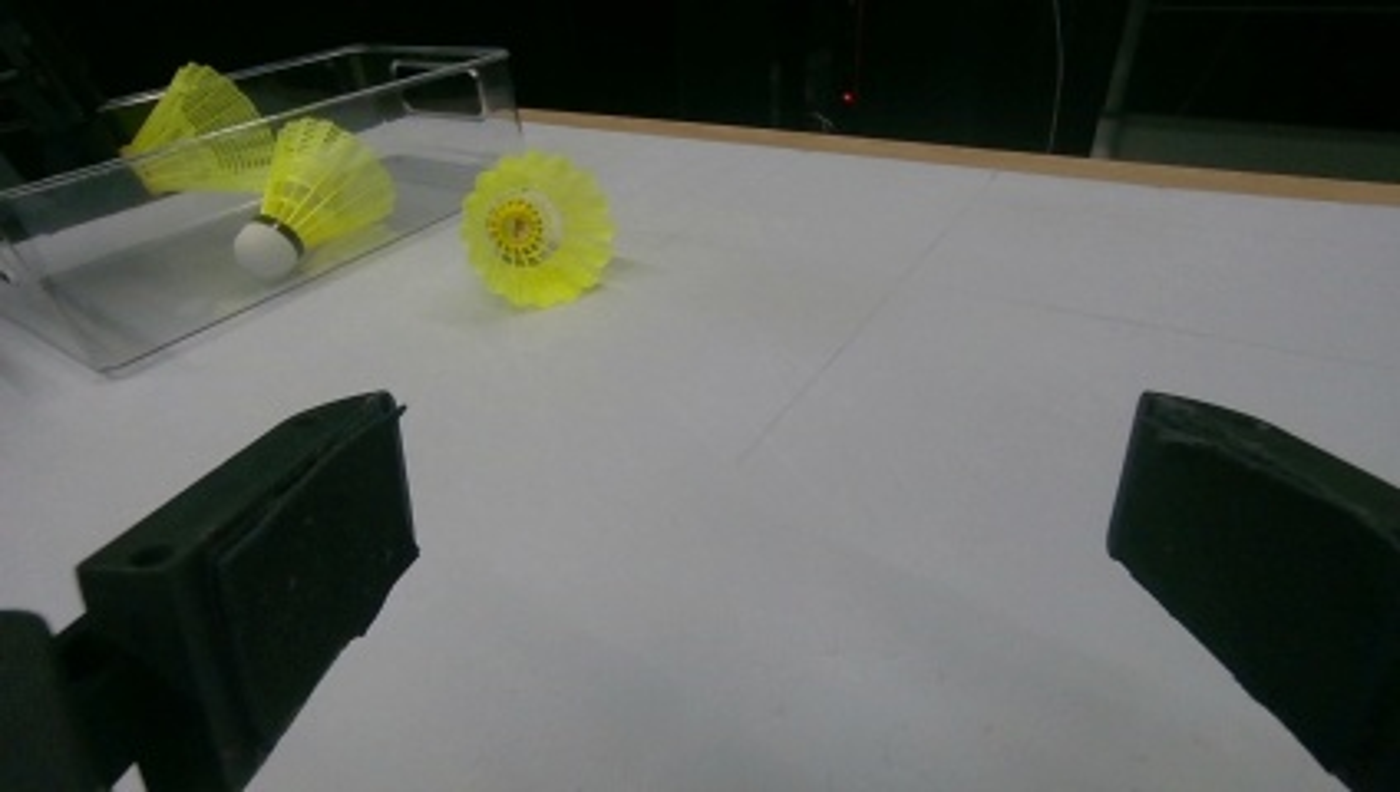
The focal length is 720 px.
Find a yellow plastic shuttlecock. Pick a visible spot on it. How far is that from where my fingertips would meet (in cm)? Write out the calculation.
Where the fingertips would meet: at (755, 437), depth ≈ 11.2 cm
Yellow plastic shuttlecock: at (536, 219), depth ≈ 31.3 cm
Forward = object depth − fingertip depth = 31.3 − 11.2 = 20.1 cm
Right of the fingertips ≈ -7.9 cm
Down from the fingertips ≈ -8.3 cm
Distance = √(forward² + right² + down²) = √(20.1² + (-7.9)² + (-8.3)²) = 23.1 cm
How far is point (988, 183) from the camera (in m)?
0.391
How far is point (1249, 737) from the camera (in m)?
0.141
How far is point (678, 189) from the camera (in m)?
0.422
